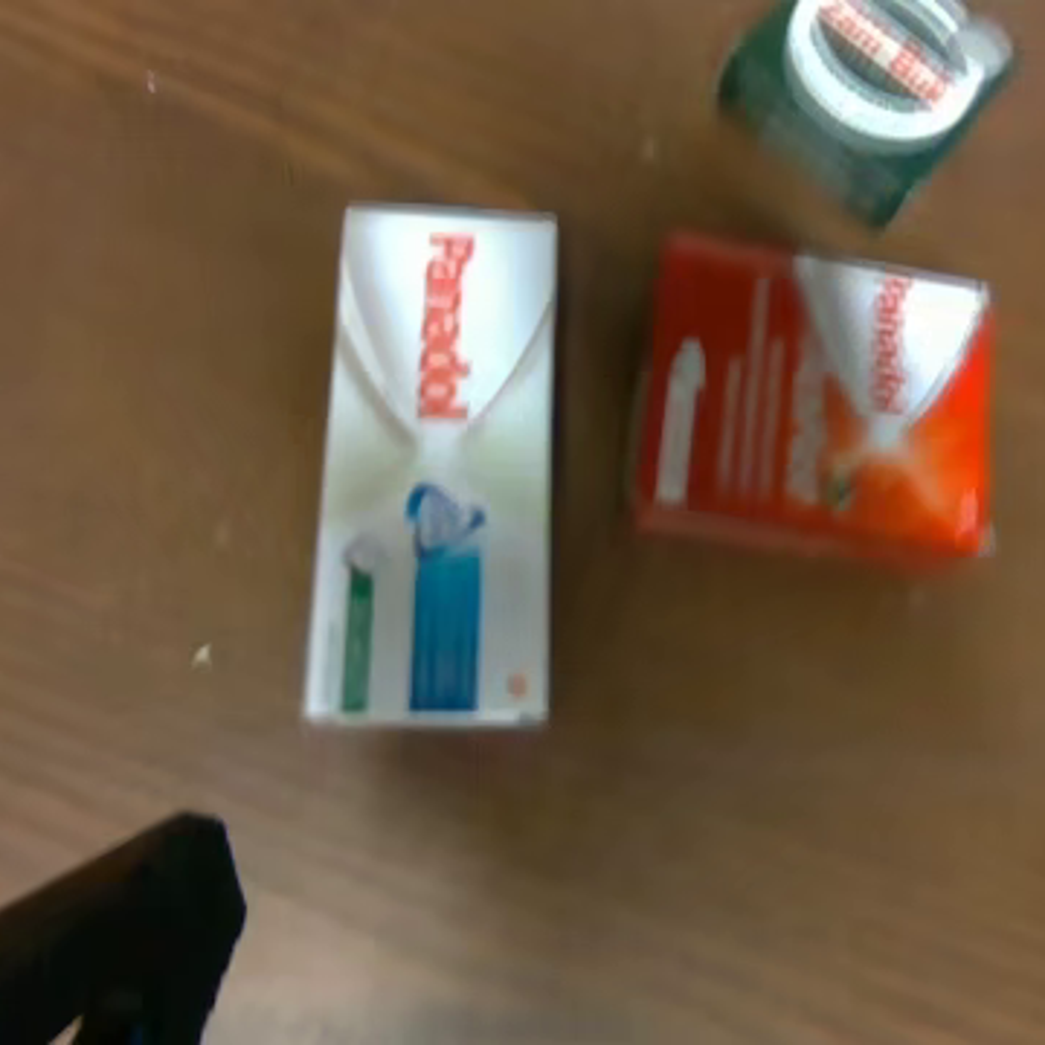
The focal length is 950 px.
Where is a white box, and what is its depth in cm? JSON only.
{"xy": [431, 593], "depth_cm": 20.5}
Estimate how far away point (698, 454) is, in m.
0.22
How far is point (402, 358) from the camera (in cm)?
21.6
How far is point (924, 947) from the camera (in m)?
0.23
